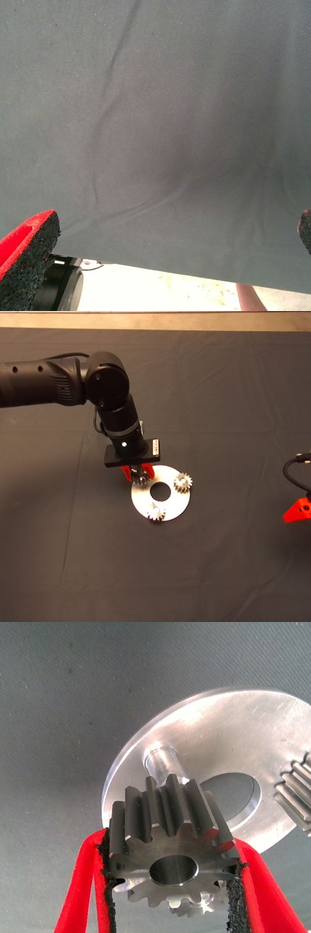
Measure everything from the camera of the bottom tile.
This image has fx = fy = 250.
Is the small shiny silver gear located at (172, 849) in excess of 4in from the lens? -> Nope
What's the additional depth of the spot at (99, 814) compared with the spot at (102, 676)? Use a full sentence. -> The camera's distance to the spot at (99, 814) is greater than its distance to the spot at (102, 676) by 1.7in.
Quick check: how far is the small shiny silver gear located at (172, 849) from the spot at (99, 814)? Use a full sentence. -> The actual distance between the small shiny silver gear located at (172, 849) and the spot at (99, 814) is close to 3.0in.
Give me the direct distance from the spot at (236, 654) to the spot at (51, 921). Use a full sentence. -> The straight-line distance between the spot at (236, 654) and the spot at (51, 921) is 8.9in.
